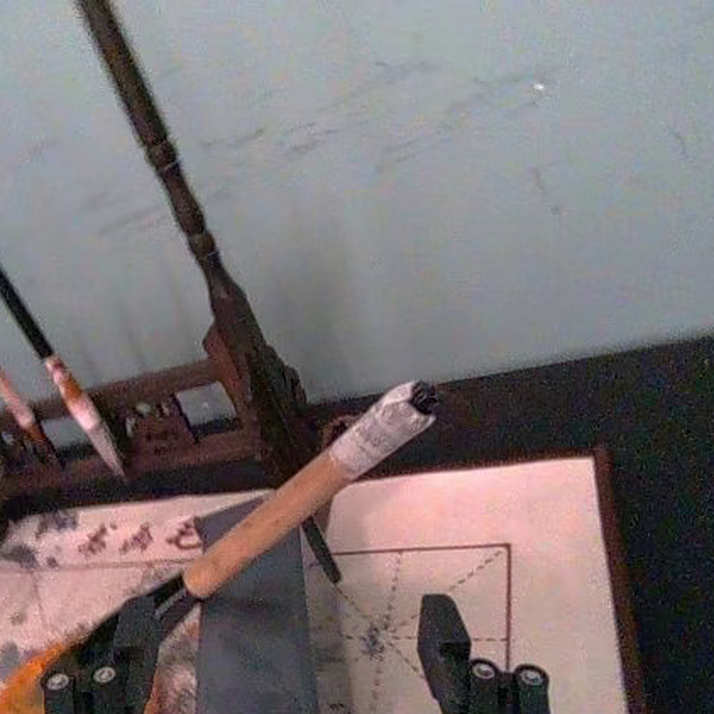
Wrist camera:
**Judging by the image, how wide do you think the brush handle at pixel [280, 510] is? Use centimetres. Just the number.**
1.4

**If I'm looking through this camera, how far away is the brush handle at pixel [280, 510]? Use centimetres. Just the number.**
21.9

